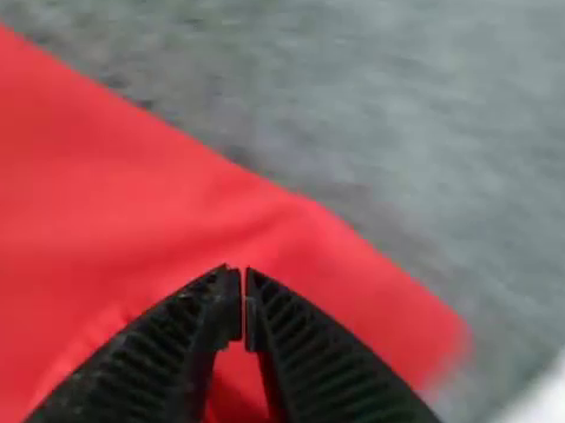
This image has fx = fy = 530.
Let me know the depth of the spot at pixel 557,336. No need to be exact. 21 cm.
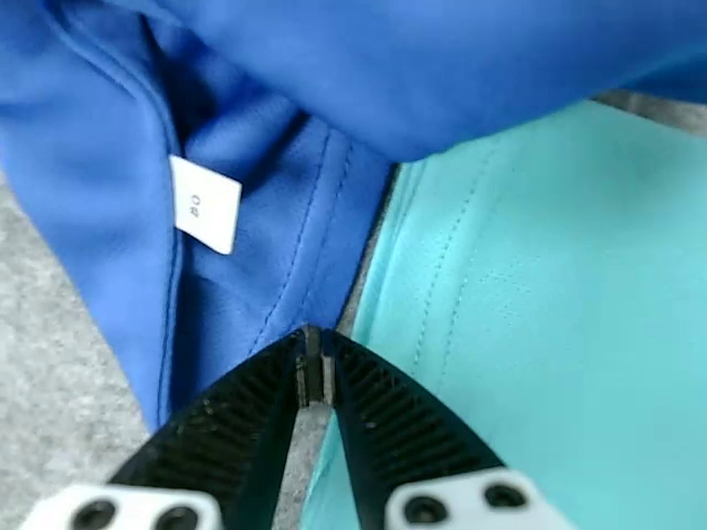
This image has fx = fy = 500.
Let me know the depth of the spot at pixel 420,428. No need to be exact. 9 cm.
